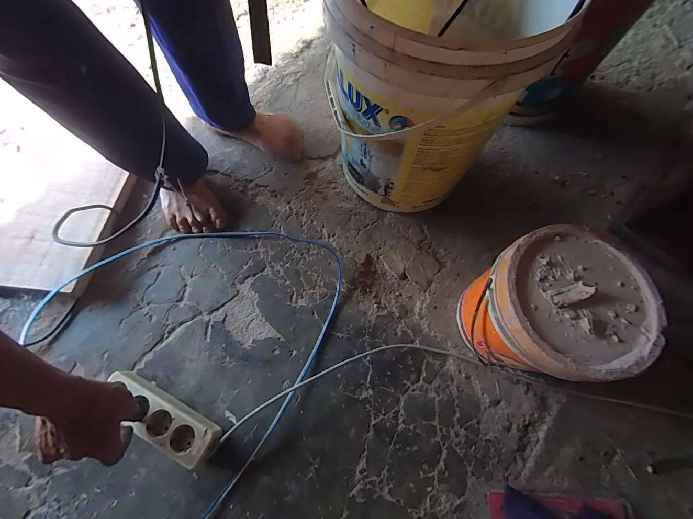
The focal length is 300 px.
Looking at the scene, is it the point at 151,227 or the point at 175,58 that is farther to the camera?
the point at 151,227

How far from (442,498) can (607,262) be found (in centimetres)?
42.3

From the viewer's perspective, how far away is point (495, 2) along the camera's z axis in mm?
474

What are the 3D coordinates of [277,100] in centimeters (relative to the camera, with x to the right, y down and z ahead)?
(-17.2, -39.4, 73.9)

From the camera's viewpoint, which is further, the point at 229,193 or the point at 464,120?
the point at 229,193

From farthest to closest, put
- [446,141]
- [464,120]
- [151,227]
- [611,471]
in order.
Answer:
[151,227] → [611,471] → [446,141] → [464,120]

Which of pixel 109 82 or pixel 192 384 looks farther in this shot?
pixel 192 384

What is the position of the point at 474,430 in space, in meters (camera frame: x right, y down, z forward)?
(0.213, 0.286, 0.498)

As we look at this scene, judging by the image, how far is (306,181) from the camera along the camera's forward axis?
0.661 m

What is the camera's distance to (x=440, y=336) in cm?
54.7

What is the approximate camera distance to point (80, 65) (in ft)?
1.177

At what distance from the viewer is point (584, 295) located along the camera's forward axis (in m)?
0.370

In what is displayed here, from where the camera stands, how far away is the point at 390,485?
0.467 m

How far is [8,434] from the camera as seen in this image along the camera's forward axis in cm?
48.2

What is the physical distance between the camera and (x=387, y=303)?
579 mm

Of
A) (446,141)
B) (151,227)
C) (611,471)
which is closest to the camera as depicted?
(446,141)

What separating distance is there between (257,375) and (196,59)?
54.9 centimetres

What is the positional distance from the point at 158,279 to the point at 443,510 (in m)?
0.632

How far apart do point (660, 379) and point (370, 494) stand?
537 mm

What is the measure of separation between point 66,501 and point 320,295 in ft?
1.613

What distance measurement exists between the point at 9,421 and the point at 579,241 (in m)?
0.920

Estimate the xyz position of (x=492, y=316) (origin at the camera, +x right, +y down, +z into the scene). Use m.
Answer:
(0.202, 0.079, 0.414)

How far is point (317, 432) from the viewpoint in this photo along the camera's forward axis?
48.6 cm
